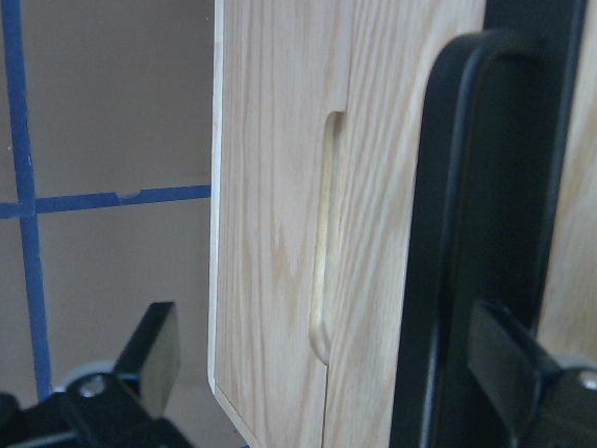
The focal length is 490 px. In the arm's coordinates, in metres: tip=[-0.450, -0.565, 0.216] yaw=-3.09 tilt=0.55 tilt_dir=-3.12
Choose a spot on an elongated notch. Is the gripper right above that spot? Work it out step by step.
Elongated notch: pixel (325, 240)
Where the gripper would land: (149, 195)
Error right in the picture ≈ 0.047 m
Error up in the picture ≈ 0.000 m
Picture right, in the arm's axes = (cos(yaw), sin(yaw)) = (cos(-3.09), sin(-3.09)) = (-0.999, -0.052)
Picture up, in the arm's axes = (-sin(yaw), cos(yaw)) = (0.052, -0.999)
Move = error right × picture right + error up × picture up = 0.047 × (-0.999, -0.052) + 0.000 × (0.052, -0.999) = (-0.047, -0.002) m
Goal = tip + move = (-0.450, -0.565) + (-0.047, -0.002) = (-0.497, -0.567) m
Length of the move = √((-0.047)² + (-0.002)²) = 0.047 m
Lined up (within 0.02 m)? 0.047 ≥ 0.02, so no
